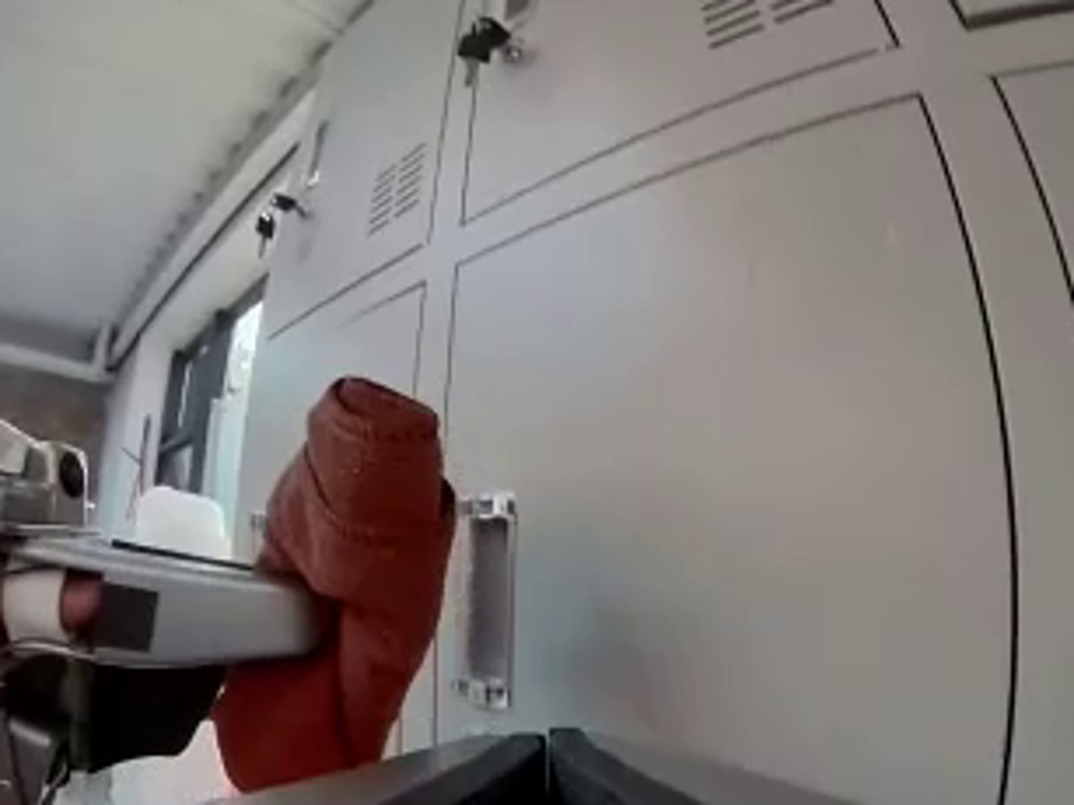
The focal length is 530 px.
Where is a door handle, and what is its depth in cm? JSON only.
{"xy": [488, 600], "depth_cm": 26.1}
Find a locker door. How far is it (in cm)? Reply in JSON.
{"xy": [760, 488], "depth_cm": 18.6}
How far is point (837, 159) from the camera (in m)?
0.18
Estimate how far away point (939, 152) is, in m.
0.15
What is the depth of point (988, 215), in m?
0.14
